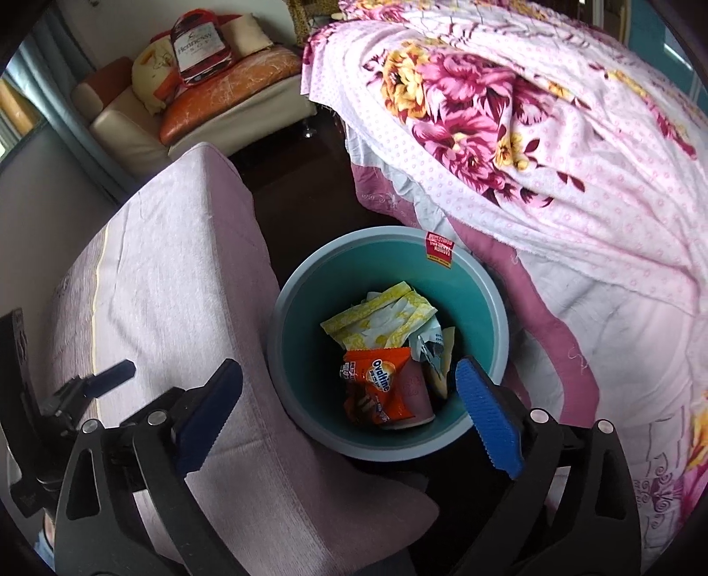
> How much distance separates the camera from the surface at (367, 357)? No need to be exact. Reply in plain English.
The estimated depth of the surface at (367, 357) from the camera is 27 cm.
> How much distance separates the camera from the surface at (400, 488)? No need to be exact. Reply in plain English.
The estimated depth of the surface at (400, 488) from the camera is 25 cm.
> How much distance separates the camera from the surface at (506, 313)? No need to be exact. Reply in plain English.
The estimated depth of the surface at (506, 313) from the camera is 28 cm.
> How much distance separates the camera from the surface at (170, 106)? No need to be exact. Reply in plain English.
The estimated depth of the surface at (170, 106) from the camera is 86 cm.
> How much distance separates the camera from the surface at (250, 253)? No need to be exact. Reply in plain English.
The estimated depth of the surface at (250, 253) from the camera is 34 cm.
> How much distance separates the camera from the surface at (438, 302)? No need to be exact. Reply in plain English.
The estimated depth of the surface at (438, 302) from the camera is 35 cm.
